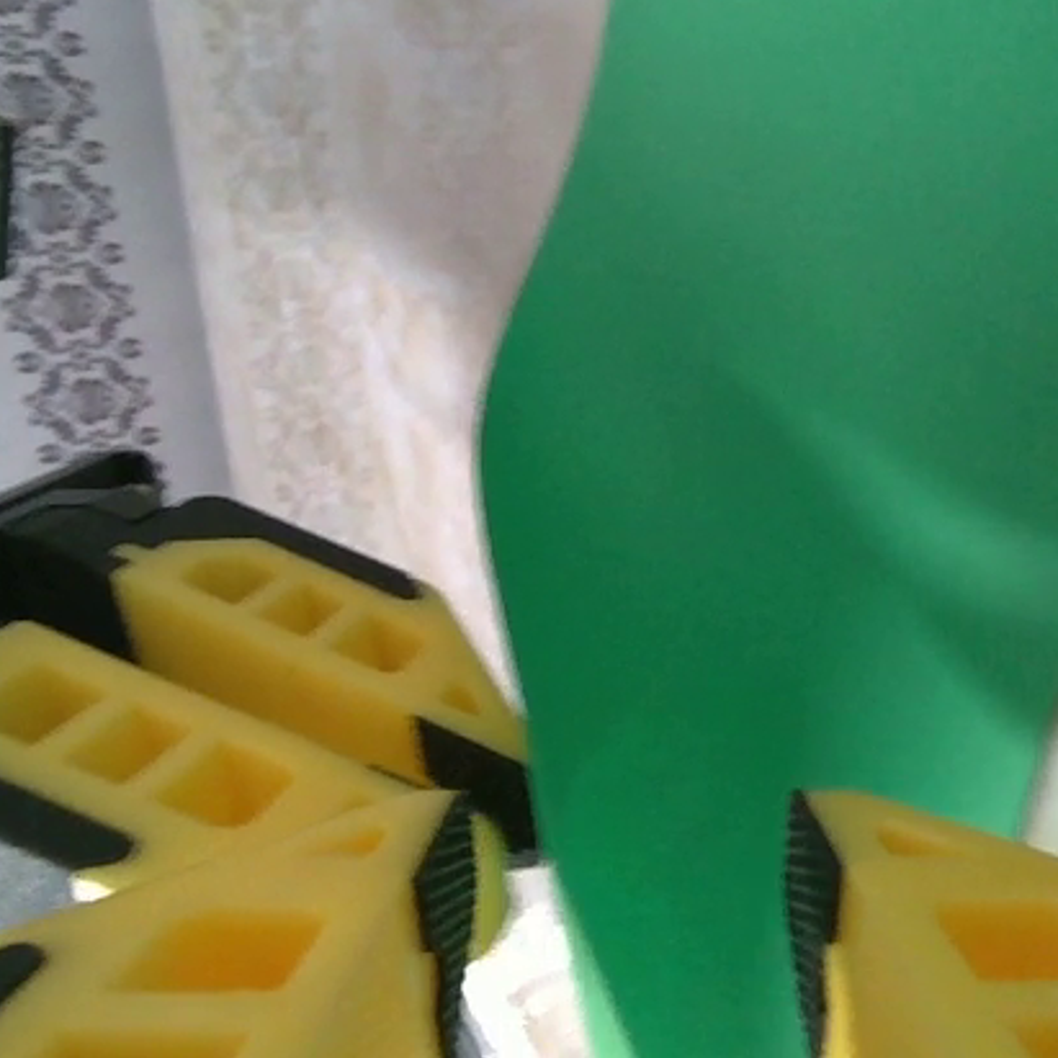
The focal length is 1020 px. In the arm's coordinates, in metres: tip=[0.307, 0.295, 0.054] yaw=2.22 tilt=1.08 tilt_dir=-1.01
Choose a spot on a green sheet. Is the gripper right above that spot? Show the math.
Green sheet: pixel (822, 400)
Going straight down, the gripper lands at: (958, 709)
Offset right in the image ≈ -0.025 m
Offset up in the image ≈ 0.028 m
Image right, in the arm's axes = (cos(yaw), sin(yaw)) = (cos(2.22), sin(2.22)) = (-0.605, 0.797)
Image up, in the arm's axes = (-sin(yaw), cos(yaw)) = (-0.797, -0.605)
Move = offset right · image right + offset up · image up = -0.025 · (-0.605, 0.797) + 0.028 · (-0.797, -0.605) = (-0.007, -0.037) m
New position = tip + move = (0.307, 0.295) + (-0.007, -0.037) = (0.300, 0.258) m
Length of the move = √((-0.007)² + (-0.037)²) = 0.038 m
Lined up (within 0.02 m)? 0.038 ≥ 0.02, so no
